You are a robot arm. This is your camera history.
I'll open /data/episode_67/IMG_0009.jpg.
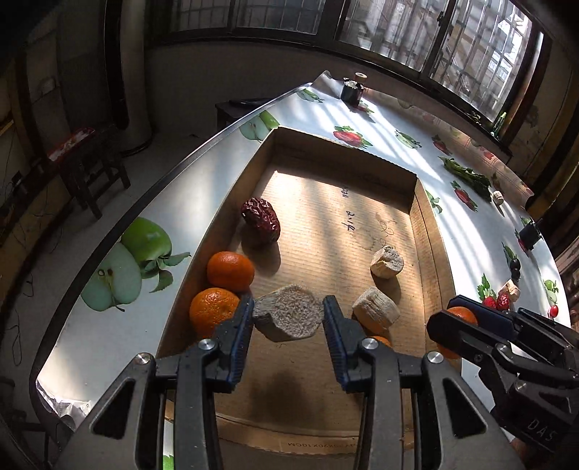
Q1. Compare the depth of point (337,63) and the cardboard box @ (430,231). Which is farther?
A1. Point (337,63).

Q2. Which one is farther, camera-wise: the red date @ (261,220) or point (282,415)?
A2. The red date @ (261,220).

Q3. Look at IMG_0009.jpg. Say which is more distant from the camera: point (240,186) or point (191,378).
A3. Point (240,186).

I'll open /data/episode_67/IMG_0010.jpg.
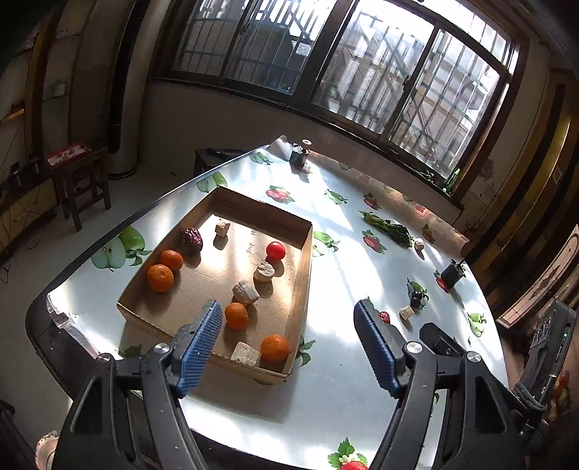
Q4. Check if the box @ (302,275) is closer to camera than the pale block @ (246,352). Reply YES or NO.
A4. NO.

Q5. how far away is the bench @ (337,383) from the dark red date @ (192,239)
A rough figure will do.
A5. 28 centimetres.

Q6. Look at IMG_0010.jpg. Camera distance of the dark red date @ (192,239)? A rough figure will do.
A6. 30 centimetres.

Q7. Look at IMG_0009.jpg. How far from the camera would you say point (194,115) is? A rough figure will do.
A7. 140 centimetres.

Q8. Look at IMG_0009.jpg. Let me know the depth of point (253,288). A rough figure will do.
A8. 16 centimetres.

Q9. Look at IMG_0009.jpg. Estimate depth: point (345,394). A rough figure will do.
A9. 13 centimetres.

